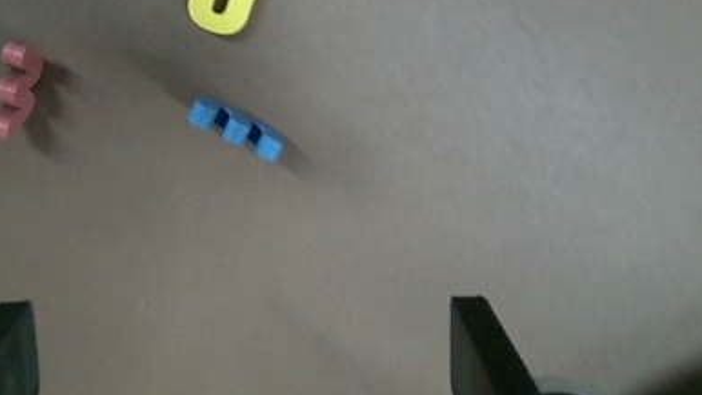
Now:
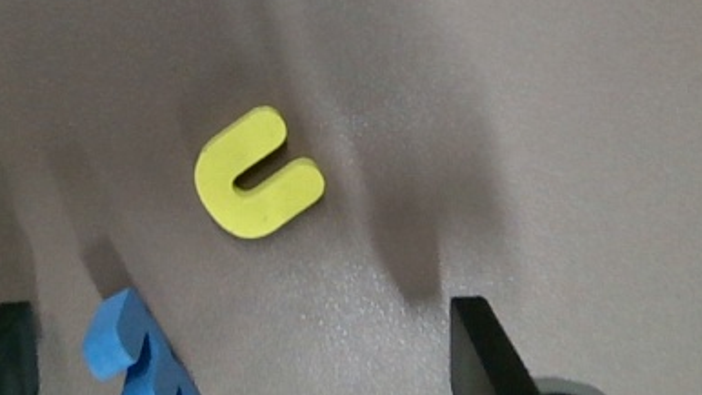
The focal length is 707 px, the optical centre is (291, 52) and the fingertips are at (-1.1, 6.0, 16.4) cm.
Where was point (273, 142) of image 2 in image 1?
out of view
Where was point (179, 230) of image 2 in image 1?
[202, 52]
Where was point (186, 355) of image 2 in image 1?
[250, 111]
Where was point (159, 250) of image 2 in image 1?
[201, 67]
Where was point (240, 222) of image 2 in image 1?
[227, 26]
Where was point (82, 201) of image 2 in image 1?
[154, 69]
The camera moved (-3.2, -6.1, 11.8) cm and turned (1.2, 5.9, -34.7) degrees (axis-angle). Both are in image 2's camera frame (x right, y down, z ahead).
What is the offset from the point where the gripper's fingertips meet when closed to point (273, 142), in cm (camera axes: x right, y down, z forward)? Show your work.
Same point in image 1: out of view, so can't triangulate
Estimated depth ≈ 14.9 cm
Right of the camera = (x - centre x) × depth / focal length = (273 - 291) × 14.9 / 707 = -0.4 cm
Down from the camera = (y - centre y) × depth / focal length = (142 - 52) × 14.9 / 707 = 1.9 cm
Offset = (right, down, depth) - fingertips = (-0.4, 1.9, 14.9) - (-1.1, 6.0, 16.4) = (0.7, -4.1, -1.5) cm
Between the fingers? no
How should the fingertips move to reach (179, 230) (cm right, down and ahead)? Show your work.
Same point in image 1: (202, 52)
Lens distortion: small
Without the rotation = (202, 52) rotated by (-1.2, -5.9, 34.7) degrees = (143, -7)
Disparity in y = -7 - 230 = -237 px
Pixels from centre = -7 - 52 = -59 px
Depth = (focal length × move down - pixels from centre × move ahead) / disparity = (707 × (-6.1) - (-59) × 11.8) / (-237) = (-4312.7 - (-696.2)) / (-237) = -3616.5 / (-237) = 15.3 cm
Right of the camera = (x - centre x) × depth / focal length = (179 - 291) × 15.3 / 707 = -2.4 cm
Down from the camera = (y - centre y) × depth / focal length = (230 - 52) × 15.3 / 707 = 3.9 cm
Offset = (right, down, depth) - fingertips = (-2.4, 3.9, 15.3) - (-1.1, 6.0, 16.4) = (-1.3, -2.1, -1.1) cm
Between the fingers? no
